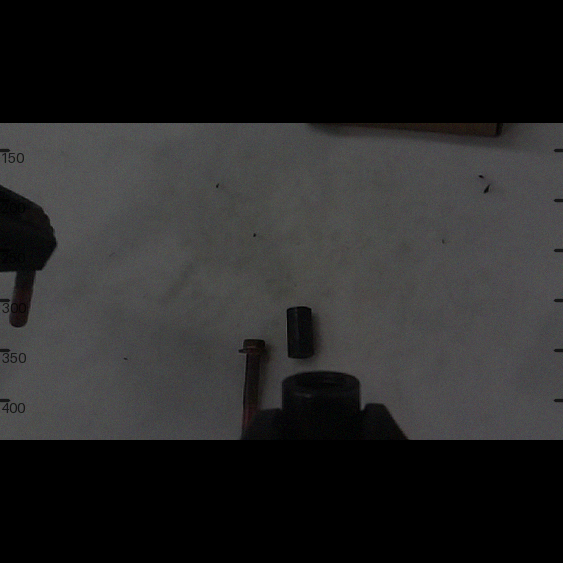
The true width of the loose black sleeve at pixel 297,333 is 1.9 cm.
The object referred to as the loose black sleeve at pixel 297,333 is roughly 3.6 cm long.
